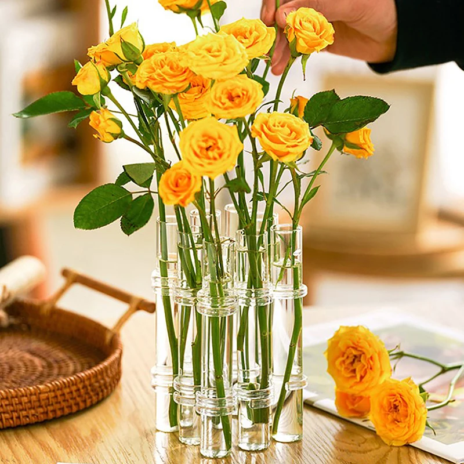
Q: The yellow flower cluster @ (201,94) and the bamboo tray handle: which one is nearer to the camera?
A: The yellow flower cluster
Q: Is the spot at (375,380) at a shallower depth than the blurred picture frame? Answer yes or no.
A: Yes
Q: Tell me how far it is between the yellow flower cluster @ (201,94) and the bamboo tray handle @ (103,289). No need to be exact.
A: Around 342 millimeters
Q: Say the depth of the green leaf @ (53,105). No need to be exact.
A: Around 1030 millimeters
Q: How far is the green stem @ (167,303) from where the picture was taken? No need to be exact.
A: Around 1048 millimeters
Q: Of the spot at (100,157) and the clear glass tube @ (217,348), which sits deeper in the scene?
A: The spot at (100,157)
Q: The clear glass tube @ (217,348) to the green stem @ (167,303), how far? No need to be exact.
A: Around 67 millimeters
